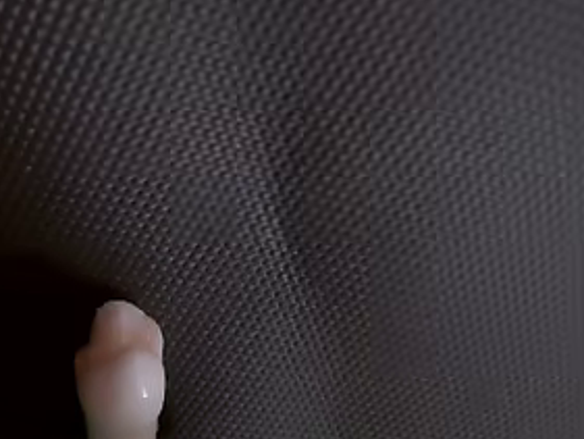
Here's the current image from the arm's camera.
Input: Tell which is farther away: the point at x=406, y=408 or the point at x=325, y=75.
Output: the point at x=406, y=408
Input: What's the distance from my viewpoint to the point at x=497, y=26?
Output: 10.0 cm
Input: I'm trying to figure out if the point at x=566, y=398 or the woven grey mat located at x=506, y=84 is closer to the camera. Which?
Output: the woven grey mat located at x=506, y=84
Input: How far is the point at x=566, y=173 from where the picture was taken?
Output: 11.3 cm
Input: How far into the scene is the point at x=454, y=234, counting from the camera?
Output: 11.6 cm
Input: Please report the distance between the lens and the point at x=370, y=65.
Output: 10.2 cm
Input: Straight-line distance, the woven grey mat located at x=506, y=84 to the point at x=370, y=65?
Output: 1.3 cm
